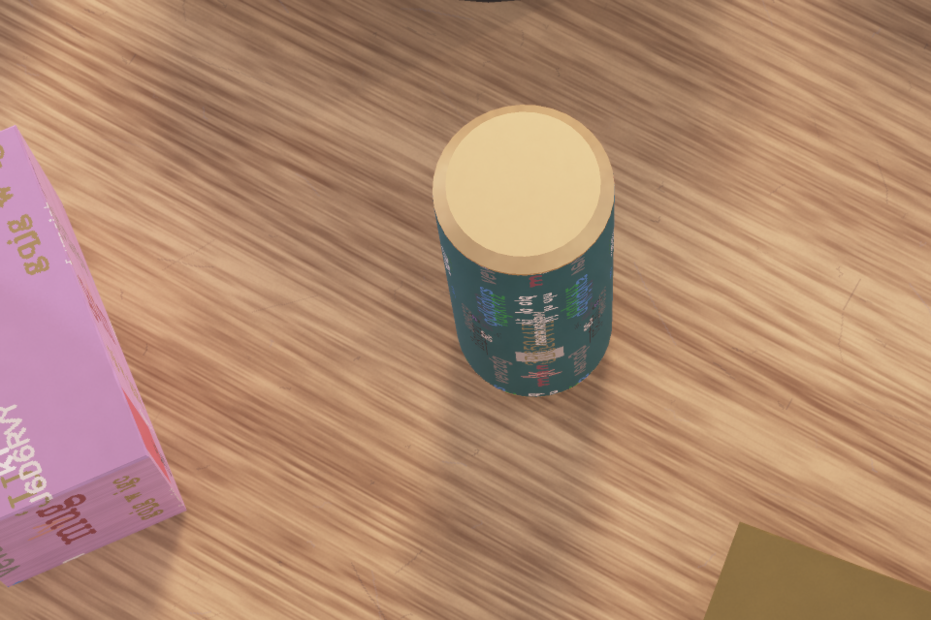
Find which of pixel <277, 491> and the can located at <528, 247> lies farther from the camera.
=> It would be pixel <277, 491>.
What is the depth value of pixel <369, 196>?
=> Maybe 0.829 m.
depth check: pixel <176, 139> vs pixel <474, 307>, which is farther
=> Pixel <176, 139> is the more distant one.
